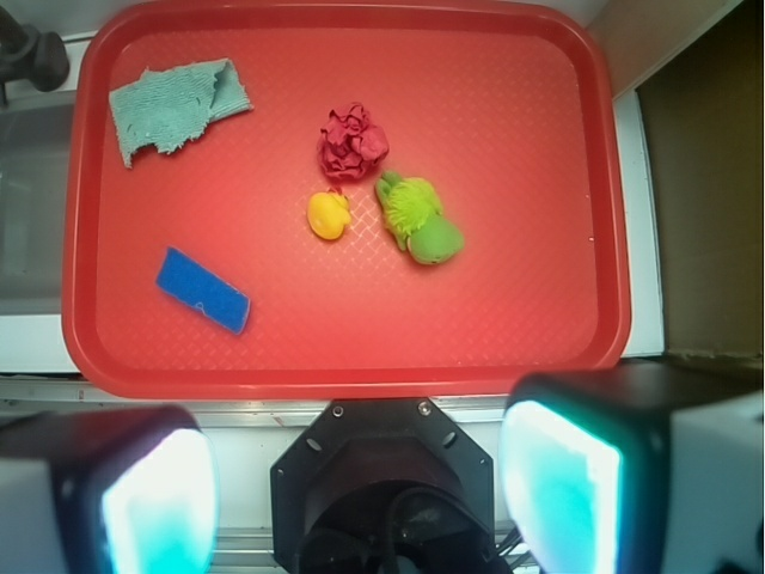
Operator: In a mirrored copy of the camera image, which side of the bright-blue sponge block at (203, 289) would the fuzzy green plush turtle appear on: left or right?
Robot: left
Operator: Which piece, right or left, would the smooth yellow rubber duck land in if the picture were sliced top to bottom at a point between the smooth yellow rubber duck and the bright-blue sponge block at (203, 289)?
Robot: right
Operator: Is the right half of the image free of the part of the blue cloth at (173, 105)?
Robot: yes
